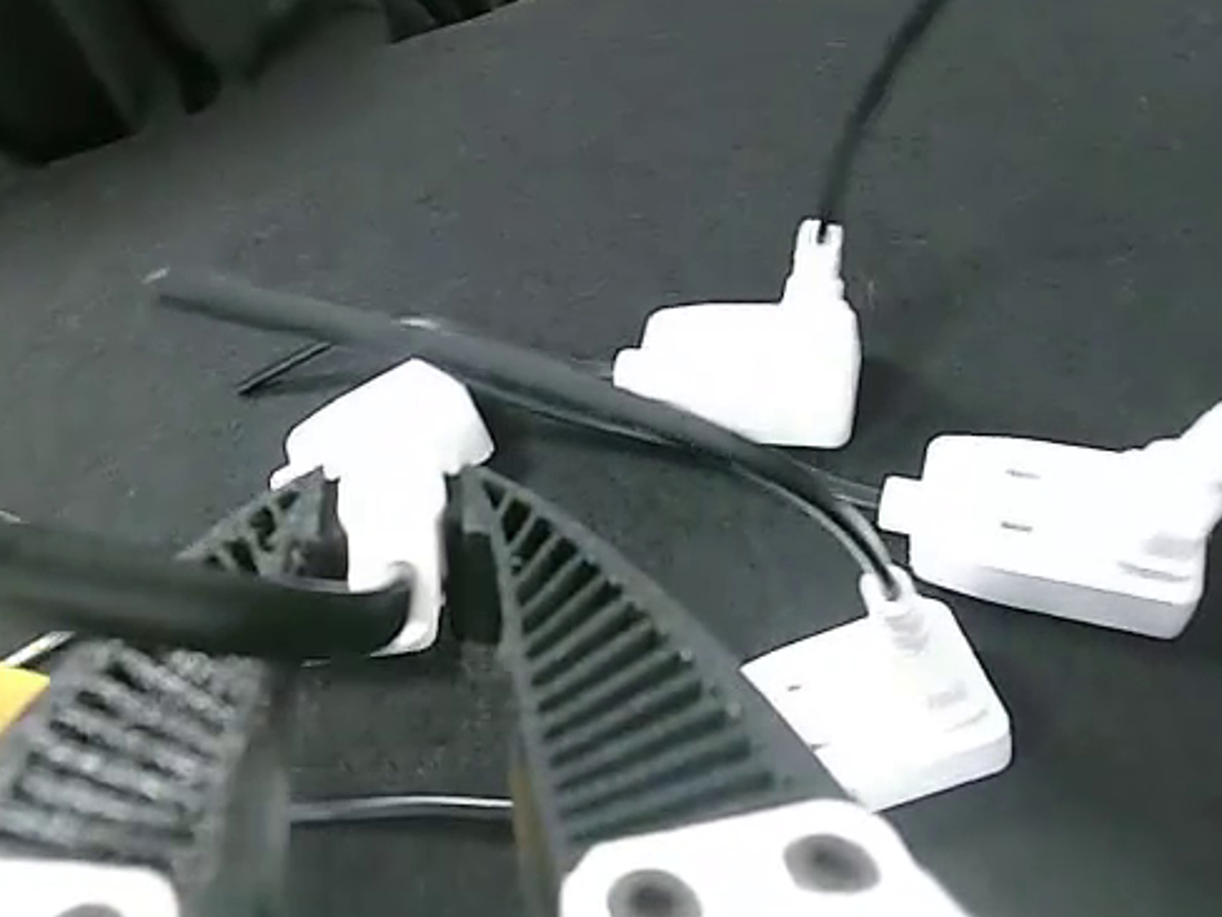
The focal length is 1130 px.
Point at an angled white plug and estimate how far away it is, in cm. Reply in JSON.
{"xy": [757, 364], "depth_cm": 25.3}
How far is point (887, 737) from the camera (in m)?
0.199
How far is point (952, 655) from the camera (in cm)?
19.9
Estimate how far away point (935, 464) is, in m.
0.226
